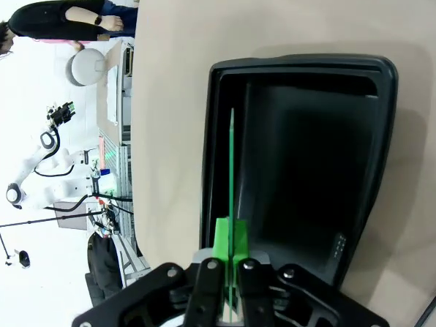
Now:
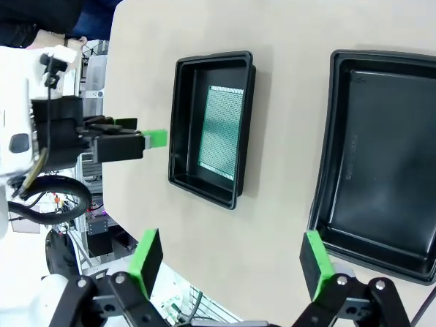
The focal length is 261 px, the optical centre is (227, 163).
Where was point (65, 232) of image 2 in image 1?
[109, 235]
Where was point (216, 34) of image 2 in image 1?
[286, 11]
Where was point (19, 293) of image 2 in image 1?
[62, 286]
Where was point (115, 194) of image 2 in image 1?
[145, 232]
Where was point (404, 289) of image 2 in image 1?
out of view
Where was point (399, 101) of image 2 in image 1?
out of view
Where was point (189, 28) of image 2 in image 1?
[233, 3]
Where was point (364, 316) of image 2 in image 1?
on the gripper
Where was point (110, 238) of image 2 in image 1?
hidden
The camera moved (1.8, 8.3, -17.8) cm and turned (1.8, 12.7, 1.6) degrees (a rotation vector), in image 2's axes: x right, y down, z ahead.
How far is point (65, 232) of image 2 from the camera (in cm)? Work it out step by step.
Same point in image 1: (109, 235)
Lens distortion: too large to triangulate
Estimated depth ≈ 156.4 cm
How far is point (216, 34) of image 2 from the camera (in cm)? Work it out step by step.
Same point in image 1: (286, 11)
Lens distortion: too large to triangulate
Estimated depth ≈ 34.7 cm
